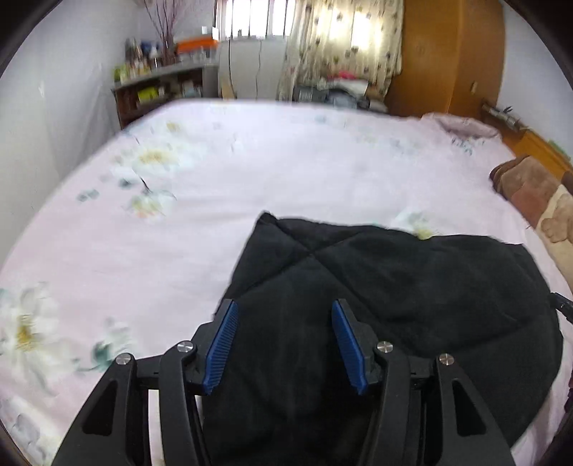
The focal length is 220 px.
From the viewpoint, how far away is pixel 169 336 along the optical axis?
17.0 cm

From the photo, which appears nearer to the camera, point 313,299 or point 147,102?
point 313,299

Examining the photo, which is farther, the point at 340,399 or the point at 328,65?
the point at 328,65

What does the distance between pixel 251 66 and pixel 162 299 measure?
5.908 ft

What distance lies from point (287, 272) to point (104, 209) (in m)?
0.304

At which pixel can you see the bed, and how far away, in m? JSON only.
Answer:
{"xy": [251, 172], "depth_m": 0.364}

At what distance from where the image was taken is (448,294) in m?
0.142

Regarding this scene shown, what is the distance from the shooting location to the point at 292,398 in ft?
0.332

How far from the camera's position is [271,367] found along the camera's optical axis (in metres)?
0.113

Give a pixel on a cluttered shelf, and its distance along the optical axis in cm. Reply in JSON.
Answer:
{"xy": [162, 86], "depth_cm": 105.1}

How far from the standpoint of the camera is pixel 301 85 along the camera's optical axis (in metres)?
1.289

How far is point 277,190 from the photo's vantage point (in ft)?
1.103

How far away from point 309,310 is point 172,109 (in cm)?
86.3

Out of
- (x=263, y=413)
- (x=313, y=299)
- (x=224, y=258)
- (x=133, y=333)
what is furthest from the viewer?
(x=224, y=258)

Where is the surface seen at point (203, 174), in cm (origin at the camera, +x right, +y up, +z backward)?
(-13.4, 12.1, -34.5)

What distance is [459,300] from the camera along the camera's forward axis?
0.450ft

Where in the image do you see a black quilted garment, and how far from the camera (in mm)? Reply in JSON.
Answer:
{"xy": [393, 286], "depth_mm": 147}

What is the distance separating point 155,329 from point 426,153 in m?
0.850

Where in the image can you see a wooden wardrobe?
(448, 54)

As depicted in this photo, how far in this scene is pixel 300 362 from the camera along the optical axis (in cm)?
11.4

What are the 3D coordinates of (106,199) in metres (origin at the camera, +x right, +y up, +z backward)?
(-0.284, 0.075, -0.268)
